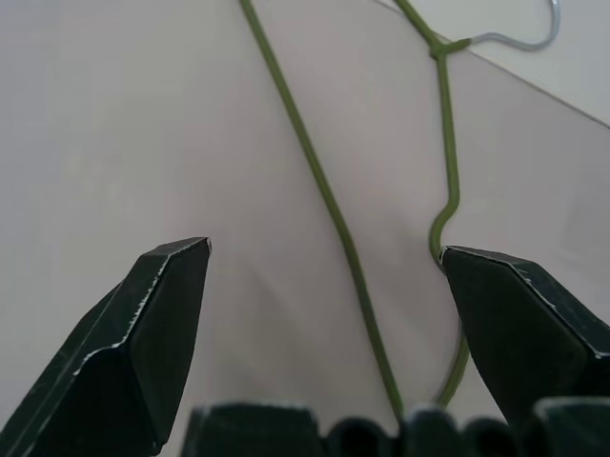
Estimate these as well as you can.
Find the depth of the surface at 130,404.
0.060 m
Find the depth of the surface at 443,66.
0.173 m
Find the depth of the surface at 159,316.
0.066 m
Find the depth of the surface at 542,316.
0.064 m
